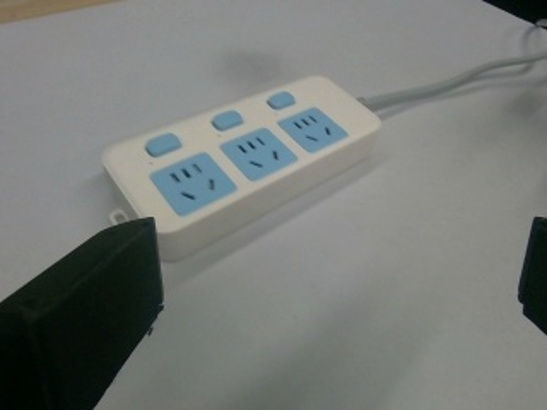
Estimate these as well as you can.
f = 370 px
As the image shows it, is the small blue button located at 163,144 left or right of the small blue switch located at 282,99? left
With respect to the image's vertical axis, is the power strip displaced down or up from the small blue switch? down
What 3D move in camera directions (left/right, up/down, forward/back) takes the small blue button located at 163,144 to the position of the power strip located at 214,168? 1.2 inches to the right, 0.6 inches down, 0.2 inches back
